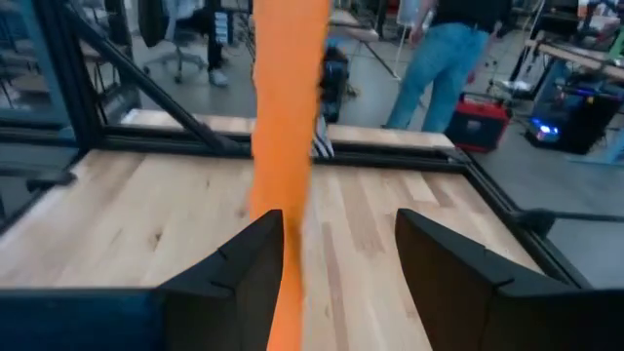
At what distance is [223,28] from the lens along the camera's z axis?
6.535 ft

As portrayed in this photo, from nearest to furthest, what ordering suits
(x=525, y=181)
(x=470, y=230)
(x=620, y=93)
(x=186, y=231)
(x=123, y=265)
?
(x=123, y=265), (x=186, y=231), (x=470, y=230), (x=525, y=181), (x=620, y=93)

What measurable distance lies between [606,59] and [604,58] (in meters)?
0.04

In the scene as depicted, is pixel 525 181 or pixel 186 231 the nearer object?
pixel 186 231

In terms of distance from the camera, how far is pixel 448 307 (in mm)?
73

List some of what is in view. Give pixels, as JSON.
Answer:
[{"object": "band", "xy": [283, 146]}]

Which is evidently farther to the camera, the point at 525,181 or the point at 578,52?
the point at 578,52

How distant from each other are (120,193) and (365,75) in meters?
3.75

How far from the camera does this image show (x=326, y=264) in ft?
1.35

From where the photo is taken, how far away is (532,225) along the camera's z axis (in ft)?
1.64

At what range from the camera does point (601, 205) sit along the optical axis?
6.822 ft

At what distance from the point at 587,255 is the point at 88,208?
2184 millimetres

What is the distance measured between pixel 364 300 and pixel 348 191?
0.712 feet

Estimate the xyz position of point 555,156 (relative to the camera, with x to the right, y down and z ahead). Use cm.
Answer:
(205.1, -14.8, 262.3)

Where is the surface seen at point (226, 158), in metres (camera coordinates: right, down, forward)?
(-0.159, -0.029, 0.591)

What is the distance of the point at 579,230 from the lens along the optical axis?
181.9cm

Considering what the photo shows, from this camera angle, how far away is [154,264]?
0.38 meters

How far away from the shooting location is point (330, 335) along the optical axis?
332 millimetres
